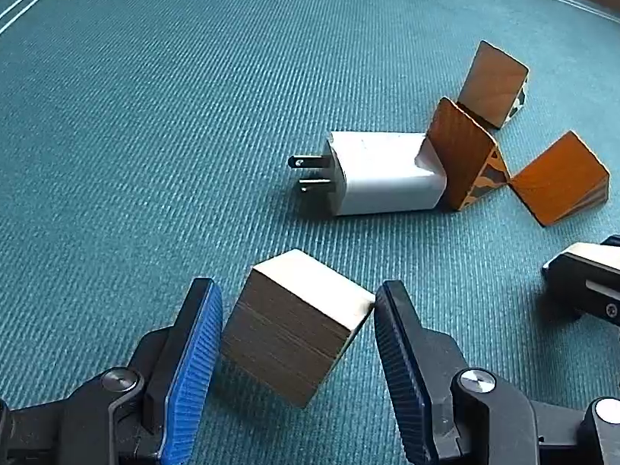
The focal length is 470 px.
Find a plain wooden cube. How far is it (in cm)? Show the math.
Location: (298, 324)
Opposite edges: (242, 289), (341, 355)
Apparent span = sqrt((341 - 242)^2 + (355 - 289)^2) = 119 px
Actual span: about 3.0 cm
Distance = focal length * actual span / apparent span = 470 * 3.0 / 119 = 11.8 cm
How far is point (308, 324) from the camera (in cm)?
10.9
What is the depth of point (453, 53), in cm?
28.9
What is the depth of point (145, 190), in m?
0.18
